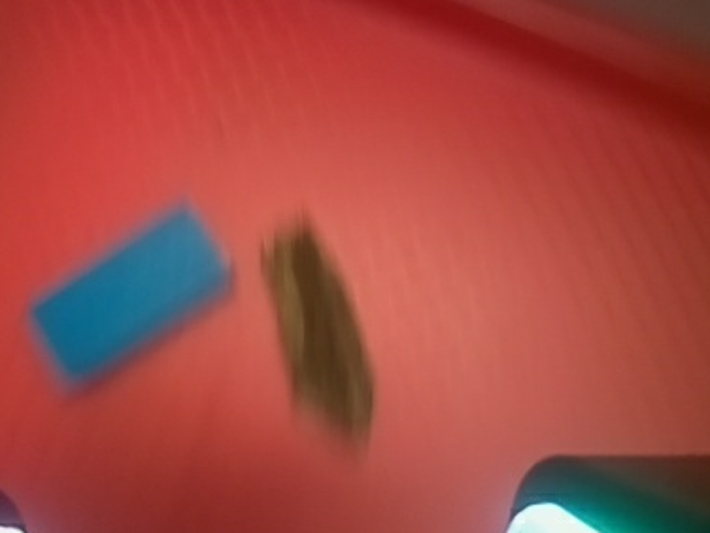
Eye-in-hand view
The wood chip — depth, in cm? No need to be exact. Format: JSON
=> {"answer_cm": 20}
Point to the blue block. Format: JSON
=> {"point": [135, 295]}
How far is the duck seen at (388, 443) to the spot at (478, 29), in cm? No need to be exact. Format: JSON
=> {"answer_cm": null}
